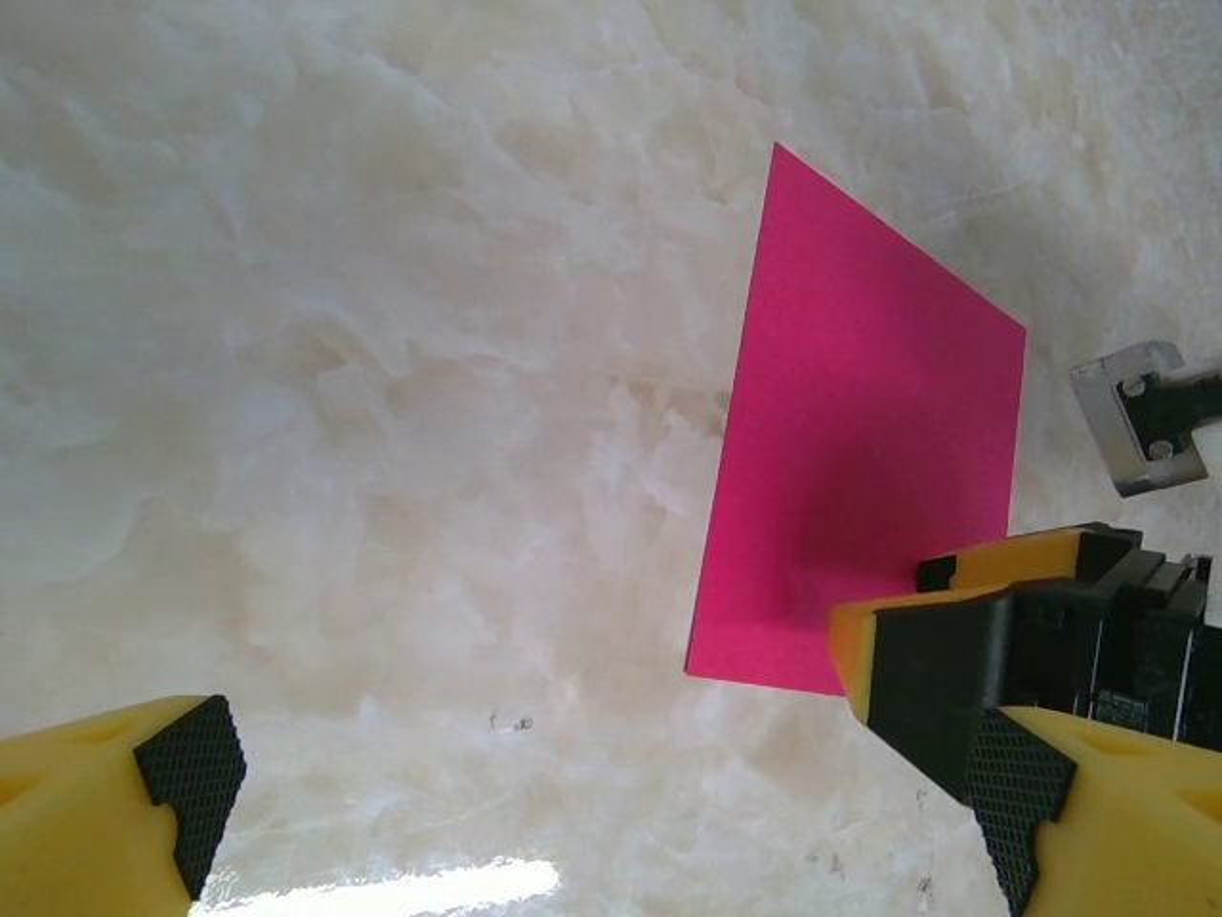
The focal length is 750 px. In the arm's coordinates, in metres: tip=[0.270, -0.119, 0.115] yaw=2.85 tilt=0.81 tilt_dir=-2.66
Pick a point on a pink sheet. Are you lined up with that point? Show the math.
Pink sheet: at (867, 453)
Spot straight below the gripper: (338, 636)
Gap right in the picture: about 0.203 m
Gap up in the picture: about 0.056 m
Picture right, in the arm's axes = (cos(yaw), sin(yaw)) = (cos(2.85), sin(2.85)) = (-0.958, 0.287)
Picture up, in the arm's axes = (-sin(yaw), cos(yaw)) = (-0.287, -0.958)
Move = gap right * picture right + gap up * picture up = 0.203 * (-0.958, 0.287) + 0.056 * (-0.287, -0.958) = (-0.211, 0.005) m
Target = tip + move = (0.270, -0.119) + (-0.211, 0.005) = (0.059, -0.114) m
Distance to move = sqrt((-0.211)^2 + 0.005^2) = 0.211 m
Lined up (within 0.02 m)? 0.211 >= 0.02, so no
